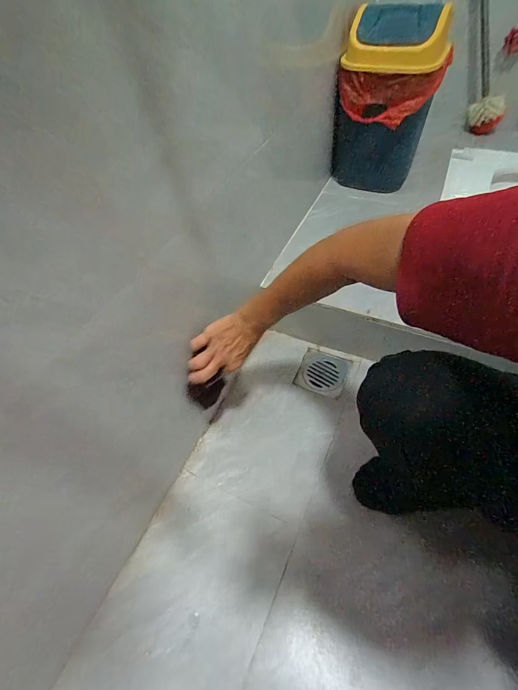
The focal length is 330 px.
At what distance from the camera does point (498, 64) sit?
0.946 m

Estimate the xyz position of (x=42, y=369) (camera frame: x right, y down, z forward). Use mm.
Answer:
(-193, 21, 297)

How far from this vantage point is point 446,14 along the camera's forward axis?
643 millimetres

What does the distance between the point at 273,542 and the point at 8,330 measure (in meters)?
0.484

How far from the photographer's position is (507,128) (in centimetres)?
104.1

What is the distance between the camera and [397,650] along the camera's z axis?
0.450 meters

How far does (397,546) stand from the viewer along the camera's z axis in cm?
51.0

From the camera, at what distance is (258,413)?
2.235ft

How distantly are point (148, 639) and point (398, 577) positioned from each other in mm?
370

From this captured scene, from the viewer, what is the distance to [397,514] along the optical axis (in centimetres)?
53.5

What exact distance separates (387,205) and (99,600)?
1.043m

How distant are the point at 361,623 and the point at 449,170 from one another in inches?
43.70

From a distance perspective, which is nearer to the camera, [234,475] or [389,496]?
[389,496]

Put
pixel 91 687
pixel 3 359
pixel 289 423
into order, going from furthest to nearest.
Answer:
1. pixel 289 423
2. pixel 91 687
3. pixel 3 359

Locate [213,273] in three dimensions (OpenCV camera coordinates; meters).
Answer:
(-0.069, -0.108, 0.500)

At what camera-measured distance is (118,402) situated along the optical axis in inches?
16.01

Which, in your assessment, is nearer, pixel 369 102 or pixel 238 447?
pixel 238 447

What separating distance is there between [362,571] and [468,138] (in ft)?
4.137

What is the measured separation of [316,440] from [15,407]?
1.628 ft

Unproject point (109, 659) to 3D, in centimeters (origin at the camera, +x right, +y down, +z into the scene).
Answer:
(-20.8, 43.8, 47.0)

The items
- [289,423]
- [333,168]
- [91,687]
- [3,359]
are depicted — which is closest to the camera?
[3,359]

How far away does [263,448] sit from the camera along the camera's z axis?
639 millimetres

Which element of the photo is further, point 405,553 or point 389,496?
point 389,496
